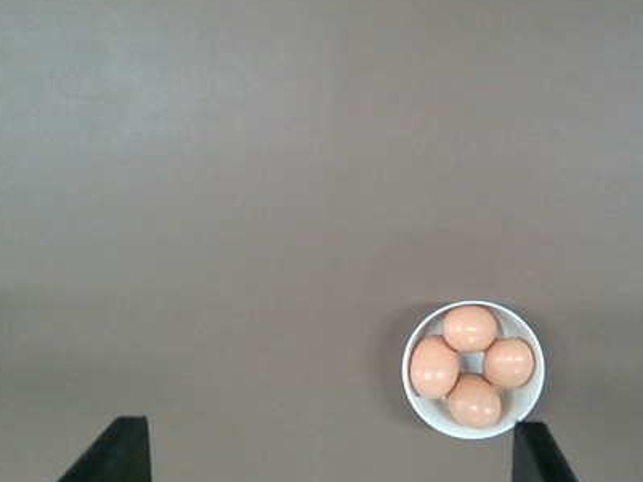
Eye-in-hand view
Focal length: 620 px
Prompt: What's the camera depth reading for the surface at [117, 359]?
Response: 60.3 centimetres

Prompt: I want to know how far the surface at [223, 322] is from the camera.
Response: 58.6 centimetres

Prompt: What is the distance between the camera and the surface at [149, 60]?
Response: 56.6 centimetres

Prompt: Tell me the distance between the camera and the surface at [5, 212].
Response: 60.0 centimetres

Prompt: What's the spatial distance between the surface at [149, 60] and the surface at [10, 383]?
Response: 33.2 centimetres

